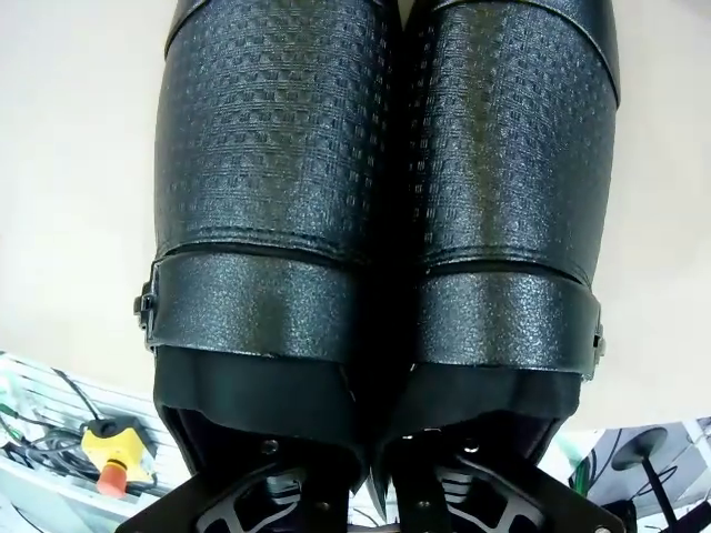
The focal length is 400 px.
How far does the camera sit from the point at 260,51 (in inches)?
3.41

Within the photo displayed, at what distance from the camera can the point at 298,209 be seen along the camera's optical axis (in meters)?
0.090

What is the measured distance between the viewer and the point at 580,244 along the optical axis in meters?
0.096

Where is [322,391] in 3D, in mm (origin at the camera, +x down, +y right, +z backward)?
(27, -8, -92)

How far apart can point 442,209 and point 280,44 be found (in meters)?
0.058

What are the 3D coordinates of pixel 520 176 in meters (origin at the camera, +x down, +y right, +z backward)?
(-0.024, 0.040, -0.090)

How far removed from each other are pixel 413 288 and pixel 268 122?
0.176 ft

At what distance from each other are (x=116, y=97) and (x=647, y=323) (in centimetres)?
30.5

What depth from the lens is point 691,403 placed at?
0.236m

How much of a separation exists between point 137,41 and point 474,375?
0.177 meters

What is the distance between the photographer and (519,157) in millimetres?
90

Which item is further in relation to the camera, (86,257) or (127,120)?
(86,257)

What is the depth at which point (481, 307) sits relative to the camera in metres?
0.090

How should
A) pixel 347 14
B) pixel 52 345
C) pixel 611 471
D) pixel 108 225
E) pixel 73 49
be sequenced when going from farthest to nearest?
pixel 611 471, pixel 52 345, pixel 108 225, pixel 73 49, pixel 347 14

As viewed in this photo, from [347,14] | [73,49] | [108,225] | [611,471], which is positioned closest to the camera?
[347,14]

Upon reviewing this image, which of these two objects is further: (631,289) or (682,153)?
(631,289)

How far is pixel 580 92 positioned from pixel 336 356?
0.097 m

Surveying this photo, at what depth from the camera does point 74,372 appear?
226 mm

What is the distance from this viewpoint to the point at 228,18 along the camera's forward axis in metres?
0.090

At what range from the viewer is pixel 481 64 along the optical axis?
0.088 meters

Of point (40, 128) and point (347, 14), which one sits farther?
point (40, 128)

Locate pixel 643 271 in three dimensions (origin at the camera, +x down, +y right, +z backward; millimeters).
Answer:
(-2, 156, -180)

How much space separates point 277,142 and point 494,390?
0.256ft
